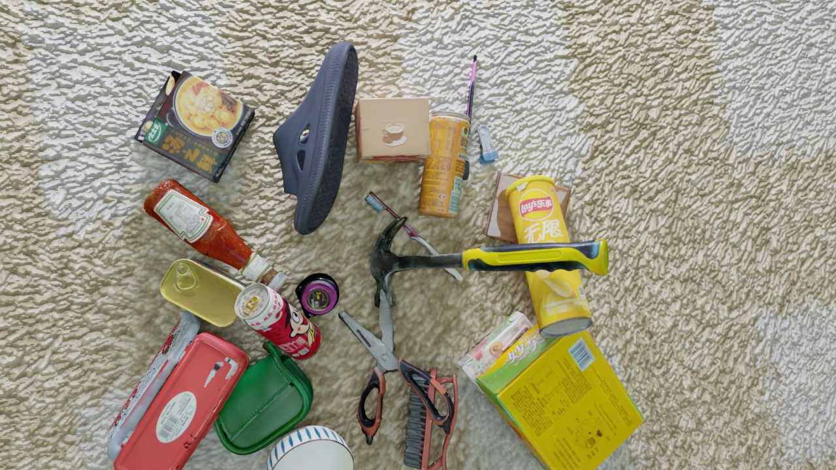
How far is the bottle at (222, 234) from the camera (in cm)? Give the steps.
Opposite edges: (152, 190), (279, 289)
Physical span across the view ≈ 21.5 cm
Span in the image = sqrt((279 - 152)^2 + (289 - 190)^2) = 161 px
Focal length ≈ 600 px
Distance = focal length * physical span / span in the image = 600 * 21.5 / 161 = 80.1 cm
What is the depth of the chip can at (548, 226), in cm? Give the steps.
Opposite edges: (527, 176), (568, 335)
Physical span across the view ≈ 22.1 cm
Span in the image = sqrt((568 - 527)^2 + (335 - 176)^2) = 164 px
Distance = focal length * physical span / span in the image = 600 * 22.1 / 164 = 80.9 cm
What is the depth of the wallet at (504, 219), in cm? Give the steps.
Opposite edges: (492, 196), (565, 213)
Physical span across the view ≈ 11.2 cm
Span in the image = sqrt((565 - 492)^2 + (213 - 196)^2) = 75 px
Distance = focal length * physical span / span in the image = 600 * 11.2 / 75 = 89.6 cm
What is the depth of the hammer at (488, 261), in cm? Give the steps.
Opposite edges: (371, 274), (606, 241)
Physical span across the view ≈ 31.1 cm
Span in the image = sqrt((606 - 371)^2 + (274 - 241)^2) = 237 px
Distance = focal length * physical span / span in the image = 600 * 31.1 / 237 = 78.7 cm
